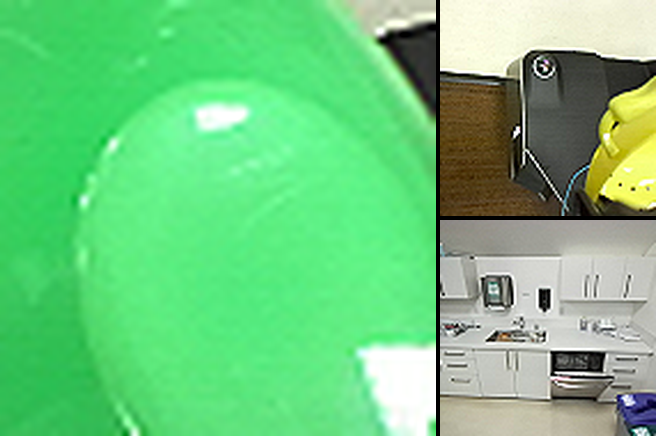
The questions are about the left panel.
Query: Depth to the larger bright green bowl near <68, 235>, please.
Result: The camera is 205 millimetres from the larger bright green bowl near <68, 235>.
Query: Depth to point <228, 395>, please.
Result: The camera is 183 millimetres from point <228, 395>.
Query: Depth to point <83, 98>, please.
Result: The camera is 192 millimetres from point <83, 98>.
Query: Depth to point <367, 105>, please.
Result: The camera is 115 millimetres from point <367, 105>.
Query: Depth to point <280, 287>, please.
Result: The camera is 172 millimetres from point <280, 287>.
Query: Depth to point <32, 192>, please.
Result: The camera is 201 millimetres from point <32, 192>.
